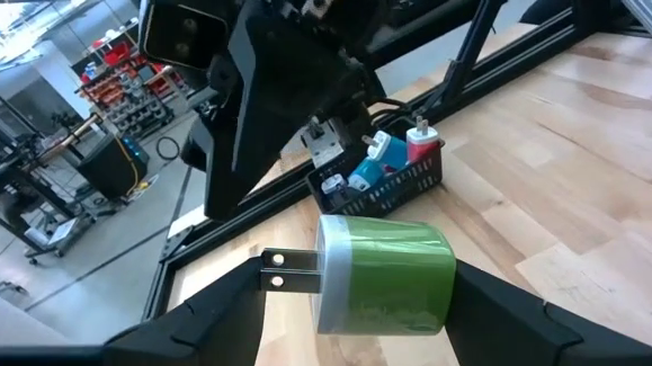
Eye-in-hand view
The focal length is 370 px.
Input: Give the horizontal offset in the image from the fingertips to the green plug adapter.
Output: 5 millimetres to the right
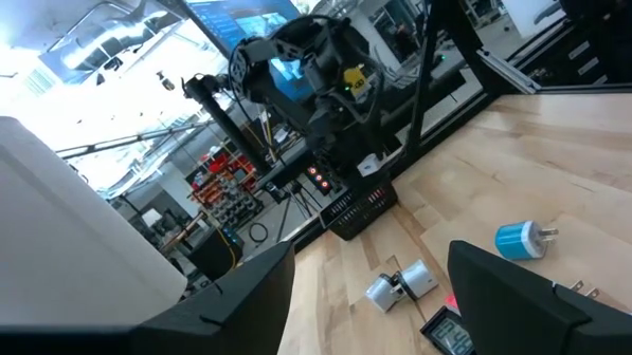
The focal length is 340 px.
Input: Give the horizontal offset in the image from the fingertips to the teal plug.
Output: 153 millimetres to the right
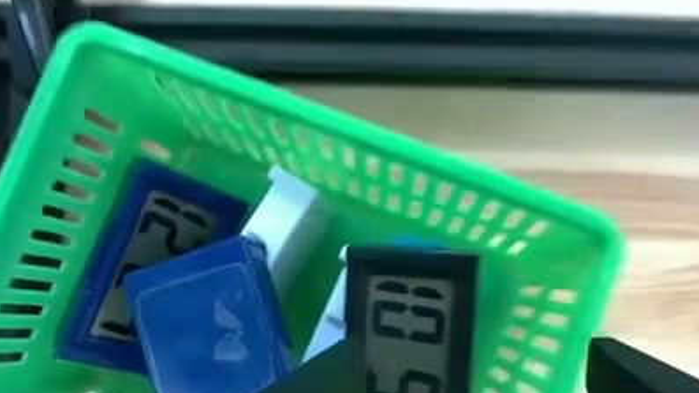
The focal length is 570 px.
Input: Give the horizontal offset in the image from the fingertips to the dark blue rectangle at (x=212, y=333).
Output: 64 millimetres to the left
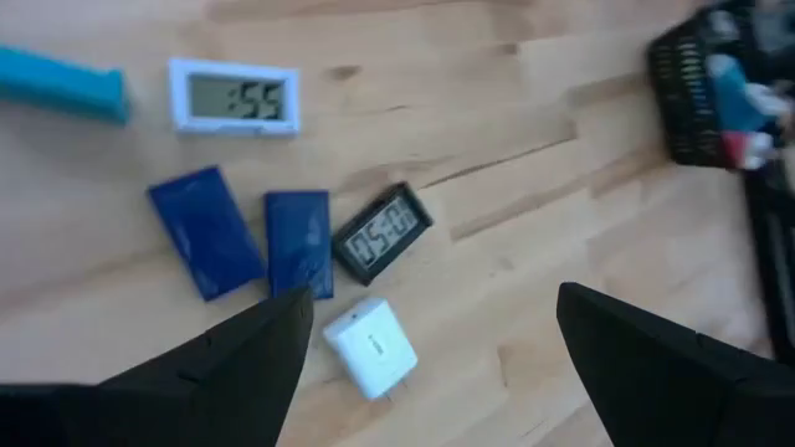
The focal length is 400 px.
Input: Give the horizontal offset in the image from the fingertips to the white block.
Output: 27 millimetres to the left
